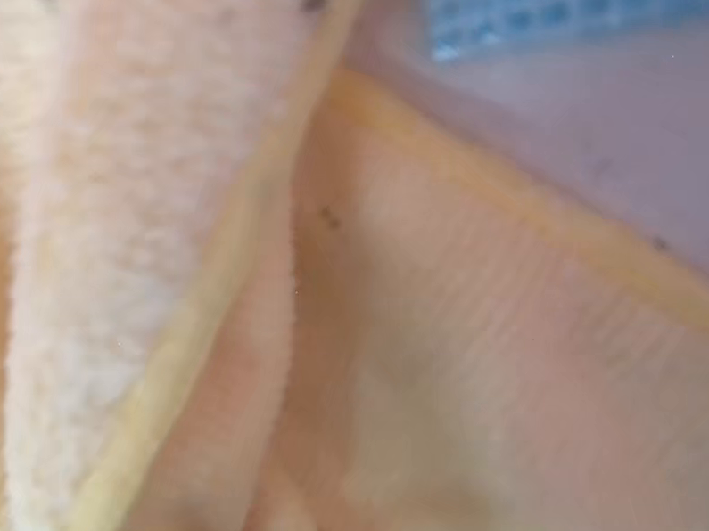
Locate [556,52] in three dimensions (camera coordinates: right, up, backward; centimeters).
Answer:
(1.8, 1.9, -6.8)

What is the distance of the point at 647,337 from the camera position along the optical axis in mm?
76

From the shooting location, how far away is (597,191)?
7.2 cm

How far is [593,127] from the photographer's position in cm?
7.0

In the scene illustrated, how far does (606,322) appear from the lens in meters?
0.077

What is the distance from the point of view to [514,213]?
0.073m

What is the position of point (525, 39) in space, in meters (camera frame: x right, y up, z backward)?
(0.016, 0.021, -0.068)

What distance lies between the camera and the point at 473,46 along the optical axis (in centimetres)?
6.8

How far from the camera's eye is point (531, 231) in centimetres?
7.4

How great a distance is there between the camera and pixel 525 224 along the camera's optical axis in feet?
0.241

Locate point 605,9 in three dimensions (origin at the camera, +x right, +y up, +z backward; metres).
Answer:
(0.022, 0.022, -0.067)

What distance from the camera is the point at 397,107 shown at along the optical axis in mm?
70
